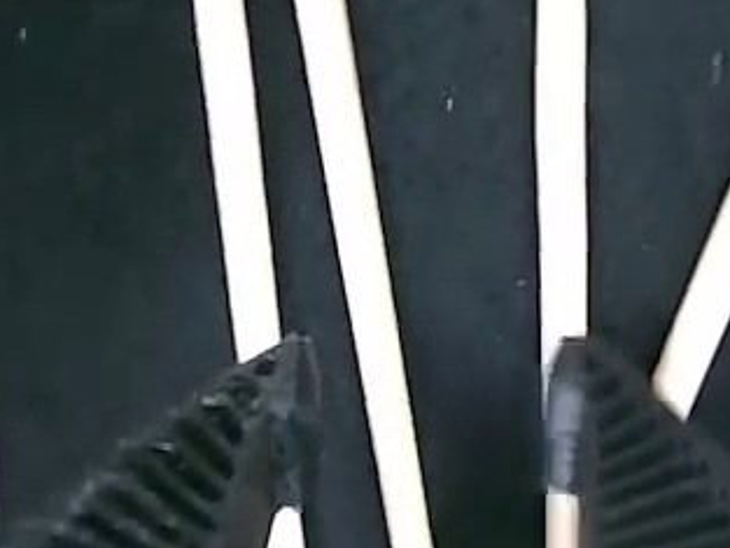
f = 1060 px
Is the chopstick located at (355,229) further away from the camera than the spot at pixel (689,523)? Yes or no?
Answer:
yes
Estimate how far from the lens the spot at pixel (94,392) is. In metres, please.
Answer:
0.144
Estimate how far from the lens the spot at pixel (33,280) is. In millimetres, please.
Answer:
138
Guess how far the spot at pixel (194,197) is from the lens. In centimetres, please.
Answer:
13.3
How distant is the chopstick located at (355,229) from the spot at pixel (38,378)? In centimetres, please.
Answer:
4.8
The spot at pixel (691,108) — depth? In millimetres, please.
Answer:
127
